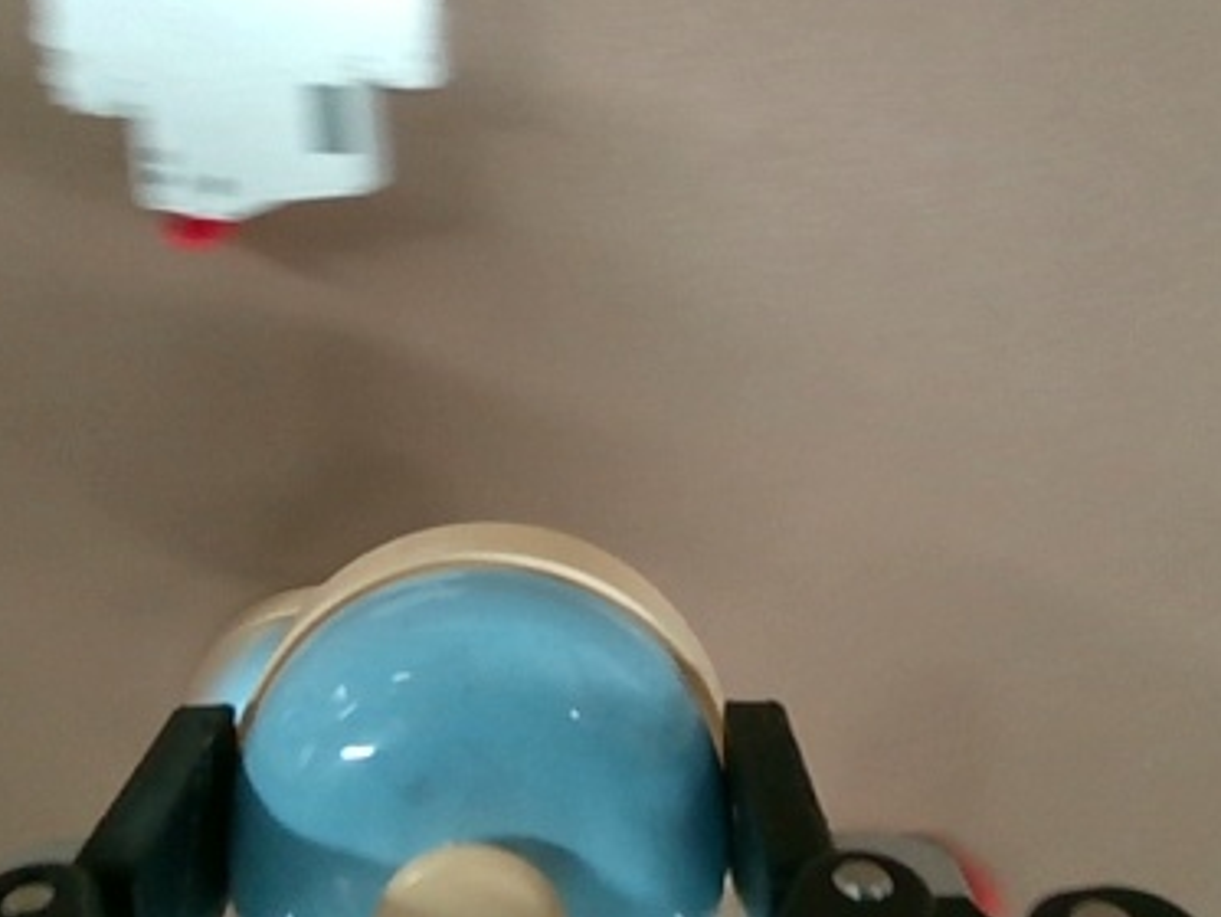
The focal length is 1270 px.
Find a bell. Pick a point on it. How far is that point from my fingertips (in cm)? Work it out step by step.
Where the fingertips would meet: at (477, 758), depth ≈ 16.4 cm
Bell: at (479, 817), depth ≈ 12.8 cm
Forward = object depth - fingertip depth = 12.8 - 16.4 = -3.6 cm
Right of the fingertips ≈ 0.3 cm
Down from the fingertips ≈ -0.7 cm
Total distance = √(forward² + right² + down²) = √((-3.6)² + 0.3² + (-0.7)²) = 3.7 cm
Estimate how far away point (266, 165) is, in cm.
26.0
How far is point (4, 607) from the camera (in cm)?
30.8
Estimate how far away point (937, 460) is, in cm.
30.6
